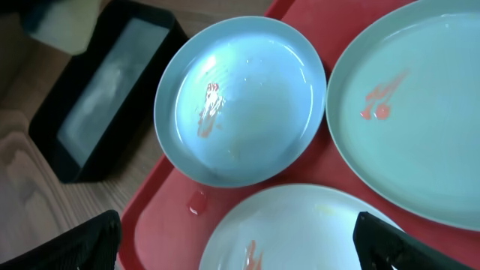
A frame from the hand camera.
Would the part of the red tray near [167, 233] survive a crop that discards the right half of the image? yes
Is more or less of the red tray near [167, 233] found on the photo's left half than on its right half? more
